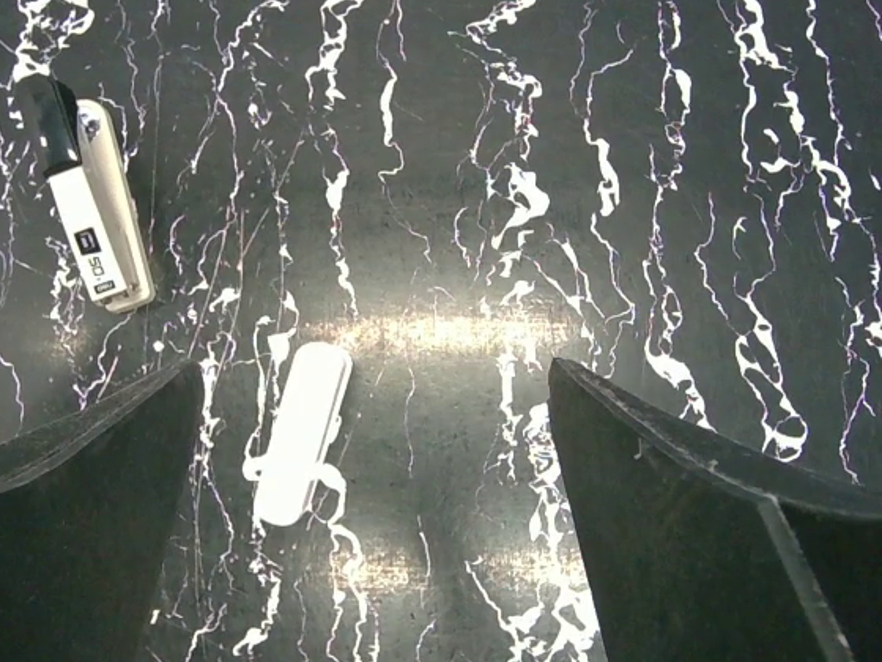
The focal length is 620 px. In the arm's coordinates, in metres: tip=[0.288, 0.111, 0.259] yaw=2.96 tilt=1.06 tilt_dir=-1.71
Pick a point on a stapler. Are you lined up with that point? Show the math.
Stapler: at (71, 130)
Spot straight below the gripper: (406, 401)
Gap right in the image ≈ -0.207 m
Gap up in the image ≈ 0.166 m
Image right, in the arm's axes = (cos(yaw), sin(yaw)) = (cos(2.96), sin(2.96)) = (-0.984, 0.181)
Image up, in the arm's axes = (-sin(yaw), cos(yaw)) = (-0.181, -0.984)
Move = gap right × image right + gap up × image up = -0.207 × (-0.984, 0.181) + 0.166 × (-0.181, -0.984) = (0.174, -0.201) m
Goal = tip + move = (0.288, 0.111) + (0.174, -0.201) = (0.462, -0.090) m
Distance to move = √(0.174² + (-0.201)²) = 0.266 m
Lined up (within 0.02 m)? 0.266 ≥ 0.02, so no
